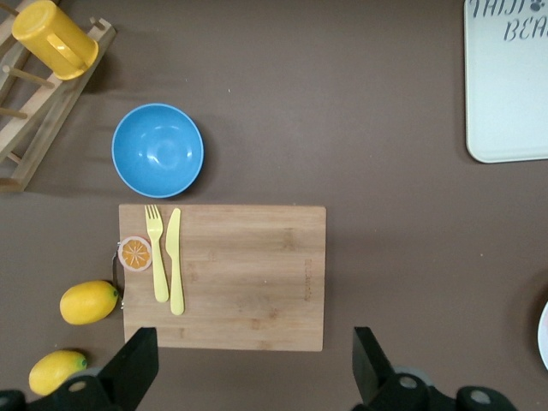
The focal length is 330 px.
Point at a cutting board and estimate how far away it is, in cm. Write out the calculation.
Location: (253, 259)
Edge pixels: (125, 274), (323, 279)
Size in pixels = √((323 − 125)² + (279 − 274)²) = 198 px
Physical size ≈ 32.2 cm
Depth = focal length × physical size / size in pixels = 330 × 32.2 / 198 = 53.7 cm
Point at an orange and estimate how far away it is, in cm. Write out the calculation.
Location: (134, 250)
Edge pixels: (134, 236), (134, 271)
Size in pixels = 271 − 236 = 35 px
Physical size ≈ 5.6 cm
Depth = focal length × physical size / size in pixels = 330 × 5.6 / 35 = 52.8 cm
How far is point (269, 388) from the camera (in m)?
0.56
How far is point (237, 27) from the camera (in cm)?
50.8
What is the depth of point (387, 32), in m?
0.50
